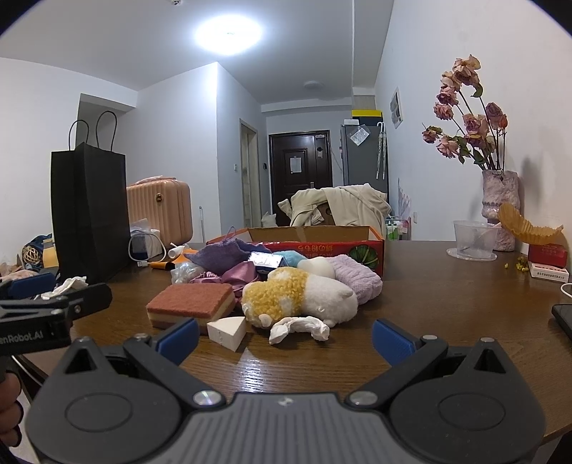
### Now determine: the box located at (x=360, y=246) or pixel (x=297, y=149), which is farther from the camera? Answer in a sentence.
Of the box located at (x=360, y=246) and pixel (x=297, y=149), the one farther from the camera is pixel (x=297, y=149).

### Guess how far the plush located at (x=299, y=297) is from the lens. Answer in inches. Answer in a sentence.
From where the picture was taken, the plush located at (x=299, y=297) is about 12 inches away.

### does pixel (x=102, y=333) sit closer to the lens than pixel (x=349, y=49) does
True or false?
true

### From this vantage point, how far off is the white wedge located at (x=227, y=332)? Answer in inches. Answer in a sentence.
Relative to the camera, the white wedge located at (x=227, y=332) sits at a depth of 10 inches.

